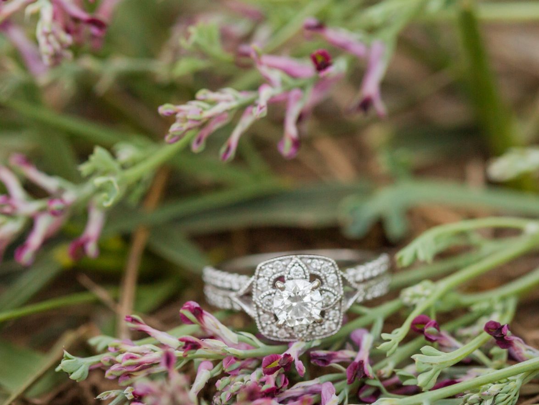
How far does the surface at [338, 192] lie from the point of view of this shot?
12.9 cm
Depth to the diamond accent stone near [297, 303], please.
8.6 cm
So which is further, the surface at [334, 217] or the green stem near [535, 240]?
The surface at [334, 217]
Between the surface at [337, 311] and the surface at [248, 191], how much farther out is the latter?
3.5 cm
Taking depth into account, what's the distance between the diamond ring near [298, 289] and the green stem near [535, 240]?
3.0 cm
Check whether the distance from the camera to the diamond ring near [298, 289] is below 17 cm.
Yes
What is the distance between the camera and the flower cluster near [219, 402]?
8.0 cm
Taking depth into account, what's the distance between the flower cluster near [219, 402] and the diamond accent stone near [297, 303]?
1.3 cm
